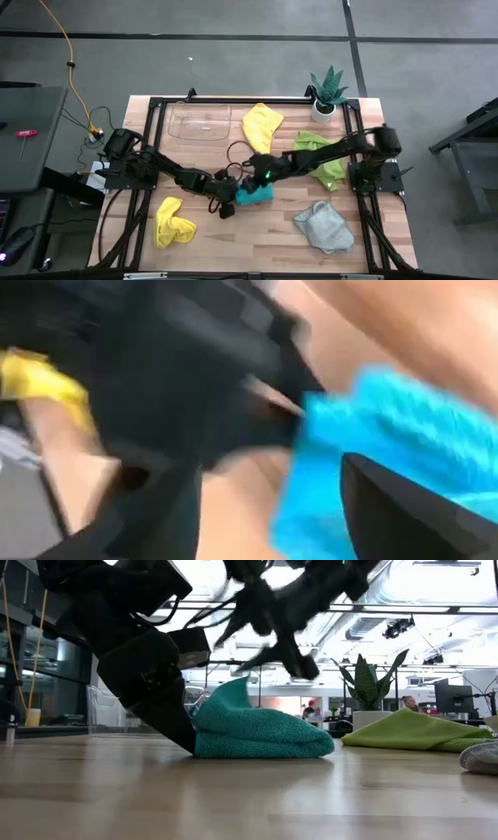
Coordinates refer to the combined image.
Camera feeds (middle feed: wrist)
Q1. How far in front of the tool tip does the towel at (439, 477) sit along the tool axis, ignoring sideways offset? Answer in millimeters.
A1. Looks like 58 millimeters.

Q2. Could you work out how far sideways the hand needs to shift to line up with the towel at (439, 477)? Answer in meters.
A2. Just about 0.073 meters right.

